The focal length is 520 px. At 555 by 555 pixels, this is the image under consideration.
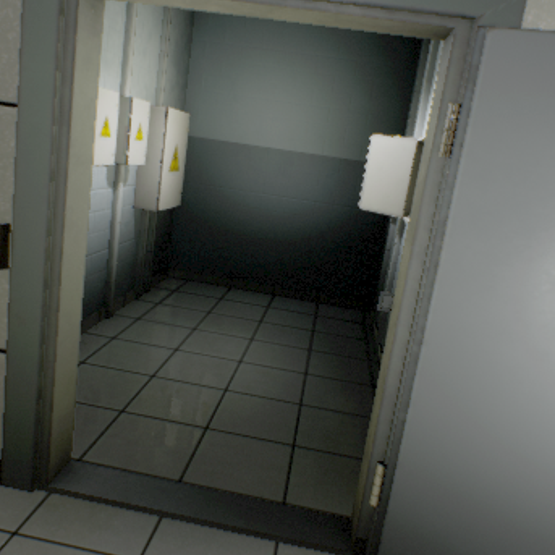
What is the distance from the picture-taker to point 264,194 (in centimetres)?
564

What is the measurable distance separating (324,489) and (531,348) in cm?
132

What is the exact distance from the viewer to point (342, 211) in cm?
558

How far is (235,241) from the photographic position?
580 centimetres

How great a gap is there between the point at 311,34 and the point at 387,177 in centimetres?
264

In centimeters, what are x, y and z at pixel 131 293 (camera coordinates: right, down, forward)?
(-137, 14, 491)

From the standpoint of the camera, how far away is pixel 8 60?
6.27 ft

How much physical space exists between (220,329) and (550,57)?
11.4 feet

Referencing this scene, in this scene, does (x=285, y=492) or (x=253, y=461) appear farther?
(x=253, y=461)

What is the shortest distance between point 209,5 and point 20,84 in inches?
30.0

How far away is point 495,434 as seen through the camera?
1836 millimetres

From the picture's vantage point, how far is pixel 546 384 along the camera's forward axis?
1.75m

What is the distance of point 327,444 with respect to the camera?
300 centimetres

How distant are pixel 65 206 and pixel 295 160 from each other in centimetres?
379

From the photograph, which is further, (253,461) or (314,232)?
(314,232)

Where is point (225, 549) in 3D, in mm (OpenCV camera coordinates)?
(-207, 1085, 2127)

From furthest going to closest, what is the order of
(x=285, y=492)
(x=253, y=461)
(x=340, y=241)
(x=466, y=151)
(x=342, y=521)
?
1. (x=340, y=241)
2. (x=253, y=461)
3. (x=285, y=492)
4. (x=342, y=521)
5. (x=466, y=151)

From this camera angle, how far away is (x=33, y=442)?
222 cm

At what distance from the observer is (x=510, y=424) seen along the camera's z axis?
1.81 meters

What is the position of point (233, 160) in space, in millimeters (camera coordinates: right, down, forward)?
(-474, -1282, 5602)

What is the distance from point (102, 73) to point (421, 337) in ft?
9.74

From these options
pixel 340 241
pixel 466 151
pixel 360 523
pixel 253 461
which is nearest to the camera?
pixel 466 151

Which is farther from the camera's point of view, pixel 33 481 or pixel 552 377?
pixel 33 481
